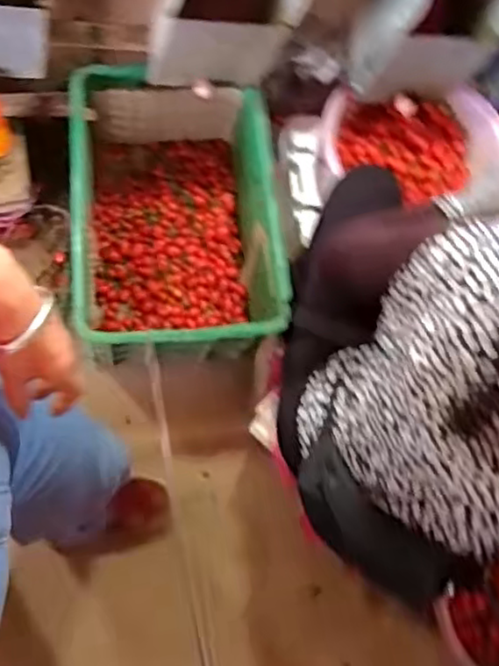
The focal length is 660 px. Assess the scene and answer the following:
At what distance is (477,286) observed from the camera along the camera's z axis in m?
0.734

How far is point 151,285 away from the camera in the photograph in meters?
1.408

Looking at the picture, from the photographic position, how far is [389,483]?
901mm

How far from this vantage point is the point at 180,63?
1.107 m

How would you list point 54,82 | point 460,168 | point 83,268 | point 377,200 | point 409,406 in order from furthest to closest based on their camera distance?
point 460,168 → point 54,82 → point 83,268 → point 377,200 → point 409,406

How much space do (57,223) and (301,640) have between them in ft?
3.112

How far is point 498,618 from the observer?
4.551 feet

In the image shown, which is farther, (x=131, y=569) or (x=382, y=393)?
(x=131, y=569)

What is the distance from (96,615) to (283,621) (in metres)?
0.343

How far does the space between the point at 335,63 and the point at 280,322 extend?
53.6cm

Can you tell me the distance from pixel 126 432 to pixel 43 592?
0.315 m

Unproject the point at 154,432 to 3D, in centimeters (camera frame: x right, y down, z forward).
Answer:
(-19.4, 18.4, 136.8)

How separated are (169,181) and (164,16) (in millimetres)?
502

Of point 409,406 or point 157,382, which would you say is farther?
point 157,382

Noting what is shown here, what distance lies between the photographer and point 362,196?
1.037 m

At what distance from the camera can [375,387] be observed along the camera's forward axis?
0.867 metres

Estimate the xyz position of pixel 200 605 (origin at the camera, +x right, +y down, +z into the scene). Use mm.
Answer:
(-102, 488, 1355)

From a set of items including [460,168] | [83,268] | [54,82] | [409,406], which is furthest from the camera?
[460,168]

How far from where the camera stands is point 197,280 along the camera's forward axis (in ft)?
4.683

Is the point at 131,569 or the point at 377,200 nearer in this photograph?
the point at 377,200

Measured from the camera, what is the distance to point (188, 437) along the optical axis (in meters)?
1.409

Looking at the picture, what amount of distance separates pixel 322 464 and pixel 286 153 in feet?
2.507

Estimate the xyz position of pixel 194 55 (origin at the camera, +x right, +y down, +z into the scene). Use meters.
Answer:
(-0.095, -0.485, 1.087)
